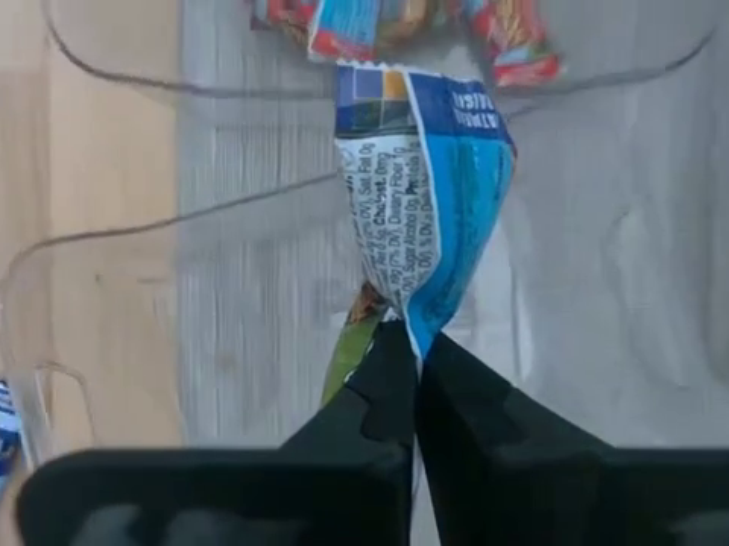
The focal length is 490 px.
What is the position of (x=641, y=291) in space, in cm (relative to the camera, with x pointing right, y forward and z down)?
(16.8, 29.6, 1.2)

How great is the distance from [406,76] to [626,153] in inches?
10.18

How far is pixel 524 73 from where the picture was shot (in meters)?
0.280

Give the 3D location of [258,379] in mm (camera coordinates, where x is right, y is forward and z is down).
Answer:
(-66, 302, 67)

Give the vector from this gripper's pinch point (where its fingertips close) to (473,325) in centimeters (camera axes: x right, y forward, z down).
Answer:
(5.8, 18.9, 1.4)

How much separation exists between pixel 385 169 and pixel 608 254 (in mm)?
254

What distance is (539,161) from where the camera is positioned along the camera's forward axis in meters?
0.297

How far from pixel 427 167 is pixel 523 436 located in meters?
0.048

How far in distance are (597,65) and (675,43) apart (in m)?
0.048

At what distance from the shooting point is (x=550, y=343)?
11.70 inches

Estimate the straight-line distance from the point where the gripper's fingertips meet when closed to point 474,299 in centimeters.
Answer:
19.9

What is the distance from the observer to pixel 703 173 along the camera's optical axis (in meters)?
0.295

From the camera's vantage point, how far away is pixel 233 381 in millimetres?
303

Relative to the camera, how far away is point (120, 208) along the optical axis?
1.001 feet

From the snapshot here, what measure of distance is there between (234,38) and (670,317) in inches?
12.61

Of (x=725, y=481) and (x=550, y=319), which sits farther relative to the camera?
(x=550, y=319)

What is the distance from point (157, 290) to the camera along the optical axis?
30.5 cm

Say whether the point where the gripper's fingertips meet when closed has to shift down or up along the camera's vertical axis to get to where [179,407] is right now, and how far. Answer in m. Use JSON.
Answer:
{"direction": "down", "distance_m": 0.067}

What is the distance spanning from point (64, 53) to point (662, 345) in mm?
420

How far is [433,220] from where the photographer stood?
0.089 m

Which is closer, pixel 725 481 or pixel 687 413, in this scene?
pixel 725 481

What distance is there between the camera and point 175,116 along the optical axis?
0.304 m

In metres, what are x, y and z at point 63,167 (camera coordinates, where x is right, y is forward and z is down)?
(-0.195, 0.307, -0.068)

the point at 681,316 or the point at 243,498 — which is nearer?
the point at 243,498

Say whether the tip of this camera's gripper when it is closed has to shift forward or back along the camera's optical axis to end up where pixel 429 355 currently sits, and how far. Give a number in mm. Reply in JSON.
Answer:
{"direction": "back", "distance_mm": 20}
